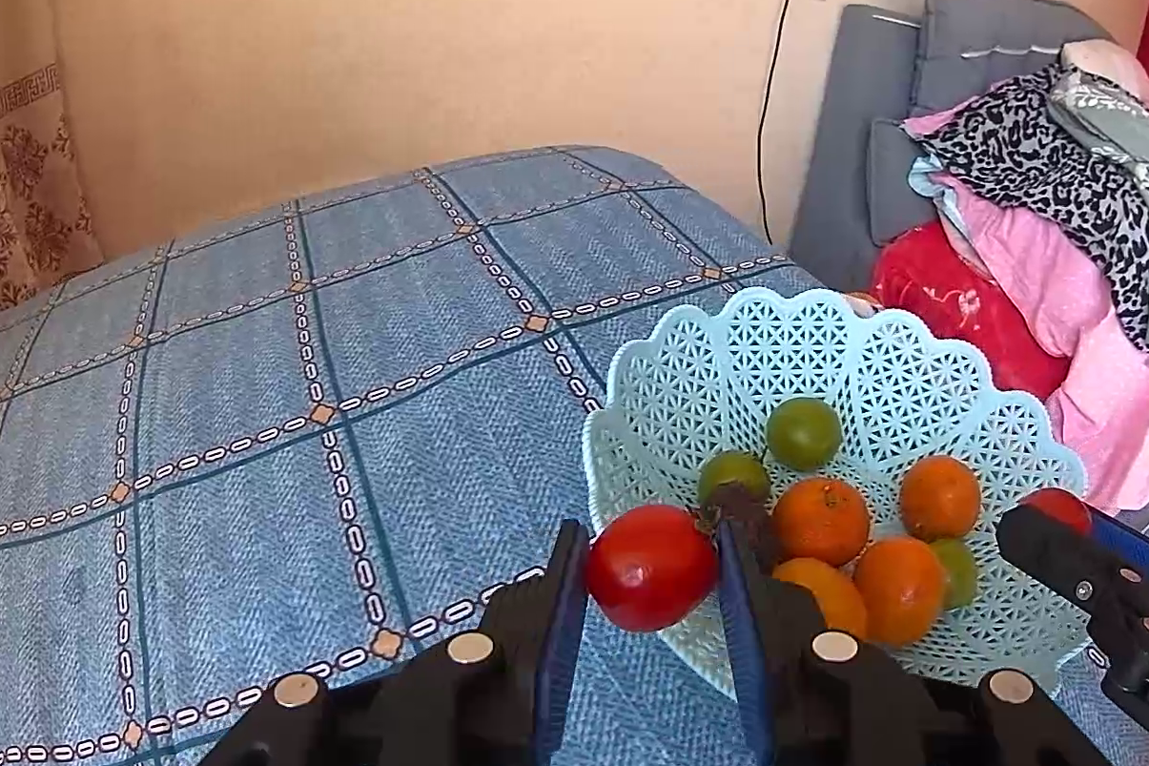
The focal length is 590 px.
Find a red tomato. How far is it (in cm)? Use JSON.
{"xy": [651, 566], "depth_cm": 10.8}
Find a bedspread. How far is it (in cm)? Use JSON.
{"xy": [229, 424], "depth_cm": 24.6}
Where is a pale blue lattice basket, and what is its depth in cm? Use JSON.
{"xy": [857, 366], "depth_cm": 28.6}
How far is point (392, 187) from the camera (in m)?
0.450
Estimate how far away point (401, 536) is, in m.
0.224
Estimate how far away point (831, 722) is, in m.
0.068
